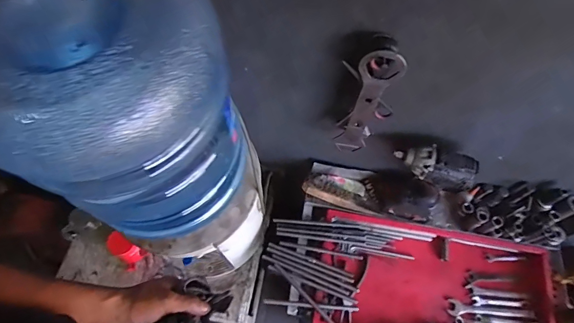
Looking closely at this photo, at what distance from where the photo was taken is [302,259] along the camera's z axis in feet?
2.603

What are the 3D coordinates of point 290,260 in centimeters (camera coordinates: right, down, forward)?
(0.6, 21.6, 79.3)

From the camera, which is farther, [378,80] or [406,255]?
[406,255]

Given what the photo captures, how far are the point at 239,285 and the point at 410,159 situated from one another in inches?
19.84

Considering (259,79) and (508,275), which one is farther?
(508,275)

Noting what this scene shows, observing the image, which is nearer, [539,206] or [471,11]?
[471,11]

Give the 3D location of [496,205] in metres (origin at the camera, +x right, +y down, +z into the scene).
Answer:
(0.463, 0.098, 0.825)

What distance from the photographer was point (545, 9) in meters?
0.413

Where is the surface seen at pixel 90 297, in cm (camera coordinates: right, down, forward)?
(-24.0, 16.6, 43.7)

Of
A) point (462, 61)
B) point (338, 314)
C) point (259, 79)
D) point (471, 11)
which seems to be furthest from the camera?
point (338, 314)

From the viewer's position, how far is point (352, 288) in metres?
0.778

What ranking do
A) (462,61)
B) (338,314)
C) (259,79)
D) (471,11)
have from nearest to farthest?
(471,11)
(462,61)
(259,79)
(338,314)

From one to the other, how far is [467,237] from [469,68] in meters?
0.465

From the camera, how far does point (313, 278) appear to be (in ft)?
2.559

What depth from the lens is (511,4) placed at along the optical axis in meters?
0.414

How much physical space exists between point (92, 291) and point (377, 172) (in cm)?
63.0

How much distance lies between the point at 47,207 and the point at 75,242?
32.6cm

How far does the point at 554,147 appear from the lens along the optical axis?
642 mm

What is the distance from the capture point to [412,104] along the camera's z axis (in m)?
0.590

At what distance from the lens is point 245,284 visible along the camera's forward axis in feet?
2.889

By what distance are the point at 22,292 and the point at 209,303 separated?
0.722 ft

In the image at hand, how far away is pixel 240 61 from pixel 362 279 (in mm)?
537

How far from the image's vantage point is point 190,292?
0.493m
